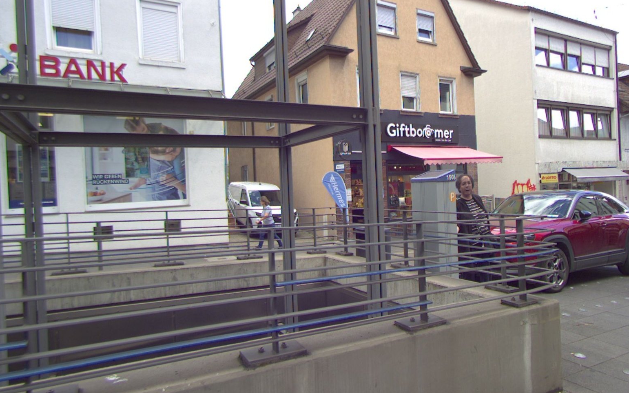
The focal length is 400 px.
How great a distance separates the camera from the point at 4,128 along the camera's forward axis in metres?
2.90

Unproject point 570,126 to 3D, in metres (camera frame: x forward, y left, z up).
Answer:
(21.55, -14.06, 3.67)

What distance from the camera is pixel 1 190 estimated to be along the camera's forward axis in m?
9.62

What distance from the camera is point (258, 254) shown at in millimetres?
10034

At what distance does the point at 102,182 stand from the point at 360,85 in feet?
31.4

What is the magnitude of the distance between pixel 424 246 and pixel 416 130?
38.6ft

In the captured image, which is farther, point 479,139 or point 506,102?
point 479,139

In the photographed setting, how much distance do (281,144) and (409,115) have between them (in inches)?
465

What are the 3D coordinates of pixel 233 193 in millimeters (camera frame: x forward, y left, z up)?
(16069, 3228, 144)

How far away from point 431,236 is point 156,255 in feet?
25.5

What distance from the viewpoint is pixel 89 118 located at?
1037 cm

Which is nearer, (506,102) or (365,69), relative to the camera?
(365,69)

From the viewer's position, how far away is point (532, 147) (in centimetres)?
1941

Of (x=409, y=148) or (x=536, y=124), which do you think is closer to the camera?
(x=409, y=148)

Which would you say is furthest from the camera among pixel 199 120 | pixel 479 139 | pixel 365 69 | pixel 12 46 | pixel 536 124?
pixel 479 139

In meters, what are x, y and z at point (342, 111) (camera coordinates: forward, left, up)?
(2.99, -0.21, 0.61)

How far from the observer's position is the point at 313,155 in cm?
1480

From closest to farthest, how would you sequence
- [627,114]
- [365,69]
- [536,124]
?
1. [365,69]
2. [536,124]
3. [627,114]

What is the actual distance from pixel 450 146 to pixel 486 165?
7346 mm

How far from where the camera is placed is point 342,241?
5.49 m

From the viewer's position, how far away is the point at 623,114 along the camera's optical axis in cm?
2372

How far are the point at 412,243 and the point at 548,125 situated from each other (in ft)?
65.2

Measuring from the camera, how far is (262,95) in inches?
105
